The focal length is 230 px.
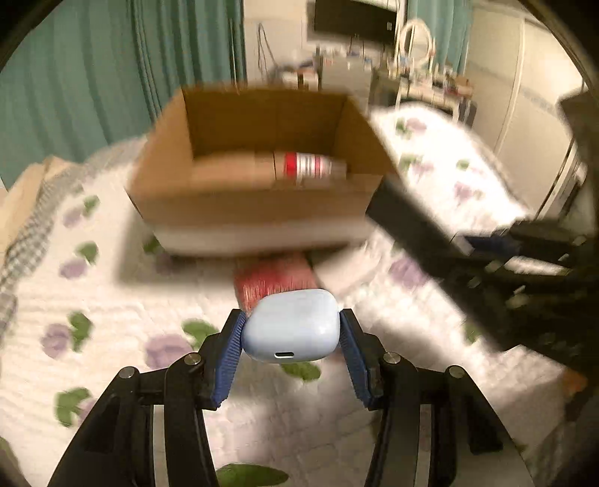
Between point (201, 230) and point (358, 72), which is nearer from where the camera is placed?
point (201, 230)

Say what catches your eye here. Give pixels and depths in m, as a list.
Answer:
- pale blue earbud case [292, 326]: 0.103 m

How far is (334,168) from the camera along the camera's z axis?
0.867 ft

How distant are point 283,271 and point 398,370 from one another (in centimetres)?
15.9

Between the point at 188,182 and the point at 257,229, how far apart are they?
0.152 m

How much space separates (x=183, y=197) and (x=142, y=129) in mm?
2008

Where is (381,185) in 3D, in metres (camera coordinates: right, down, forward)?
(0.055, -0.044, 0.129)

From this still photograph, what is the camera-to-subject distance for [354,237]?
0.731 ft

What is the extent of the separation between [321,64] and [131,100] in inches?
57.55

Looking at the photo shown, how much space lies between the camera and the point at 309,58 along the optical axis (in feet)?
3.836

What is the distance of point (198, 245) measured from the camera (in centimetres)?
19.0

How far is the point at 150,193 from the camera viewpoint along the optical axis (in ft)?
0.420

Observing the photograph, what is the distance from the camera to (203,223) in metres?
0.164

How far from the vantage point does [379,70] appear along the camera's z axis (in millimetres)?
1410

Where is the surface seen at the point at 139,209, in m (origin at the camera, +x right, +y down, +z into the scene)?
(-0.110, -0.034, 0.138)

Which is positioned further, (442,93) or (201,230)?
(442,93)

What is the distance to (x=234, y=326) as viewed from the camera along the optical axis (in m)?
0.099

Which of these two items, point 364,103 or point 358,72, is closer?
point 358,72
